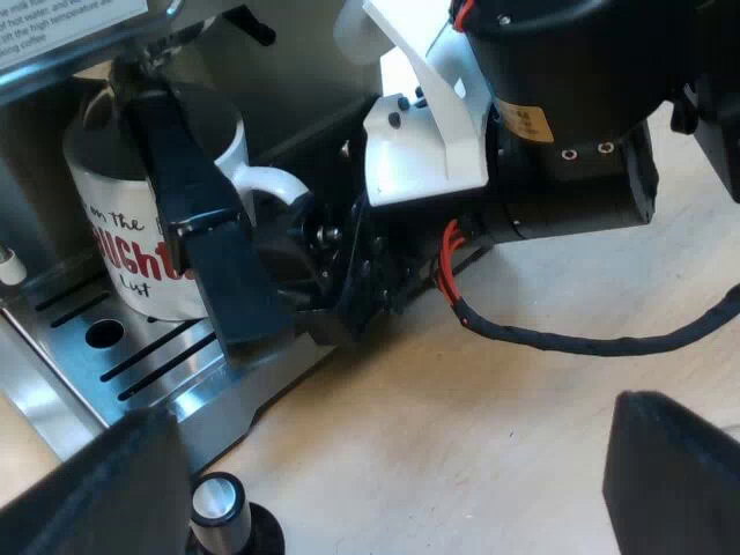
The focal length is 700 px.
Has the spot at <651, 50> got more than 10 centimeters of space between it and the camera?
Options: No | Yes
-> Yes
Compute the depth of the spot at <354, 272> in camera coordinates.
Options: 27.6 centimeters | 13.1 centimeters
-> 27.6 centimeters
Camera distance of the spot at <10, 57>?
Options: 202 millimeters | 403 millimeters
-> 202 millimeters
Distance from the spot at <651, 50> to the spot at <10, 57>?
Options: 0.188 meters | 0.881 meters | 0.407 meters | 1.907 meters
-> 0.188 meters
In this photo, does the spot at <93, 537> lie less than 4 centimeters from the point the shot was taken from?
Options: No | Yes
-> No
